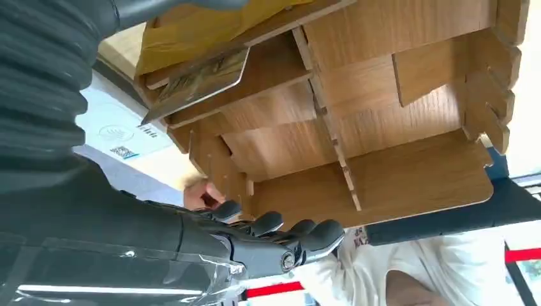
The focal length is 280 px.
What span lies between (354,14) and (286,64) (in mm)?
46

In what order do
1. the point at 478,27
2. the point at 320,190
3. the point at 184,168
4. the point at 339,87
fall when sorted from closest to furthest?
the point at 478,27 < the point at 339,87 < the point at 320,190 < the point at 184,168

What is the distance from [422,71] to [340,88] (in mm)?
54

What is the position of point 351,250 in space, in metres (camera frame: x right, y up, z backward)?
(0.243, -0.287, -0.830)

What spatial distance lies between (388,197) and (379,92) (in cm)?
8.6

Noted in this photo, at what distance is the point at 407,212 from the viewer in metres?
0.212

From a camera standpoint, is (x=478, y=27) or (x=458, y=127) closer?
(x=478, y=27)

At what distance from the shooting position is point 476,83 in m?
0.183

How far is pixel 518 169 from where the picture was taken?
546mm

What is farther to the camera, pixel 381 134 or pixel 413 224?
pixel 413 224

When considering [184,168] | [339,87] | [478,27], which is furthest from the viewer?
[184,168]

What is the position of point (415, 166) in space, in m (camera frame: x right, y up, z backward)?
(0.118, -0.009, -0.225)

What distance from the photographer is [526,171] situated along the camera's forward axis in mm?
555

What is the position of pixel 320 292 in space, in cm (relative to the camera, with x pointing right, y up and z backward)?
(14.0, -38.8, -77.1)

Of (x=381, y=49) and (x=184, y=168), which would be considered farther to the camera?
(x=184, y=168)

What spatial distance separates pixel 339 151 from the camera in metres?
0.187

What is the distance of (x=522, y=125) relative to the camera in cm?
41.6

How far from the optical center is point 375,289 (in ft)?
2.450

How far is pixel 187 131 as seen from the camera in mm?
203

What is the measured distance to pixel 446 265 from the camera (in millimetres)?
624

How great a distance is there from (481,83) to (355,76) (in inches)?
3.17

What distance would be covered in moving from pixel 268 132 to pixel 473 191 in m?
0.162

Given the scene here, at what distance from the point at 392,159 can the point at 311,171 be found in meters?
0.071
